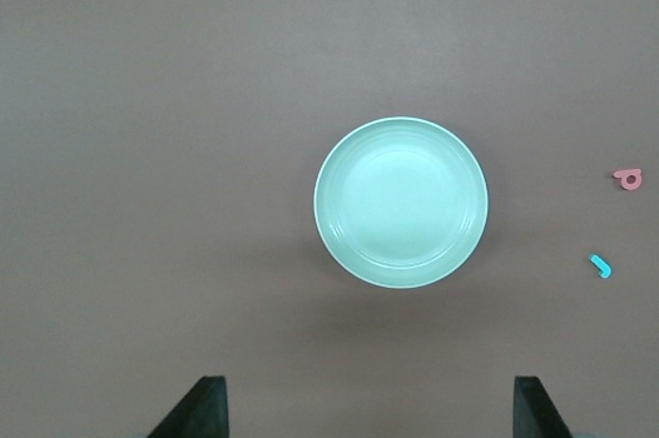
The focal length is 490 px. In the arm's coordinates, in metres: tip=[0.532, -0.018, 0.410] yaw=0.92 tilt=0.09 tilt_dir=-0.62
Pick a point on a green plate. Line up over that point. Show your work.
Green plate: at (400, 188)
Where the gripper would land: (392, 192)
Error right in the picture: about 0.009 m
Error up in the picture: about 0.006 m
Picture right, in the arm's axes = (cos(yaw), sin(yaw)) = (cos(0.92), sin(0.92)) = (0.606, 0.796)
Picture up, in the arm's axes = (-sin(yaw), cos(yaw)) = (-0.796, 0.606)
Move = error right * picture right + error up * picture up = 0.009 * (0.606, 0.796) + 0.006 * (-0.796, 0.606) = (0.001, 0.011) m
New position = tip + move = (0.532, -0.018) + (0.001, 0.011) = (0.533, -0.007) m
Length of the move = sqrt(0.001^2 + 0.011^2) = 0.011 m
Lined up before moving (within 0.02 m)? 0.011 < 0.02, so yes
